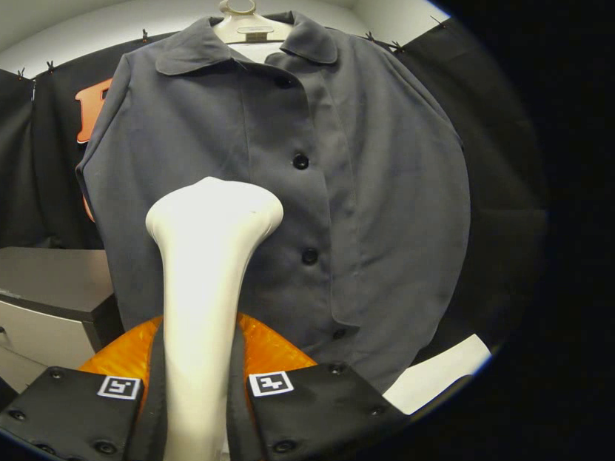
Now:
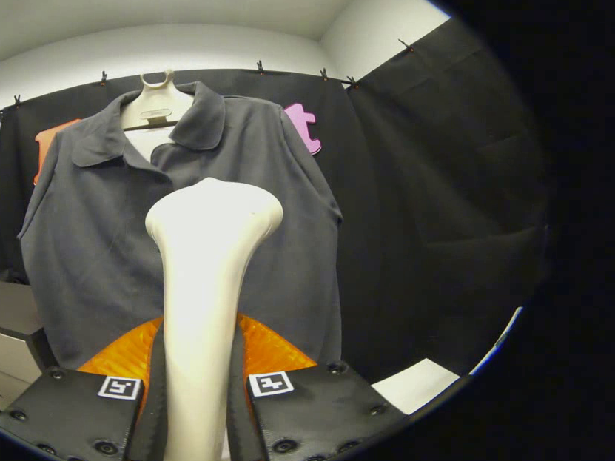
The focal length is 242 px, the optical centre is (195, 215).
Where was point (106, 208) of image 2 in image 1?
[215, 118]
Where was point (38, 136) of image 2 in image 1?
[78, 95]
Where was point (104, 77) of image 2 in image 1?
[145, 34]
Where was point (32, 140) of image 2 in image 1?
[71, 100]
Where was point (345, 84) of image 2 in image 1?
[392, 48]
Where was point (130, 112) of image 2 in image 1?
[220, 31]
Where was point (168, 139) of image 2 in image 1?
[279, 50]
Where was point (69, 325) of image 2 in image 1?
[154, 289]
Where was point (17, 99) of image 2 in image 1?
[50, 65]
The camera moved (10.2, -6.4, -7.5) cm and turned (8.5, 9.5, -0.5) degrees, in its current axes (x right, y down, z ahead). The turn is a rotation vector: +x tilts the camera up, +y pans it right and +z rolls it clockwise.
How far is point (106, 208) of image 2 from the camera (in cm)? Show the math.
Match in image 1: (215, 118)
Lens distortion: too large to triangulate
Depth ≈ 31.0 cm
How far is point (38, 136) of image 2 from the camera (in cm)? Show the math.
Match in image 1: (78, 95)
Lens distortion: too large to triangulate
Depth ≈ 102.9 cm
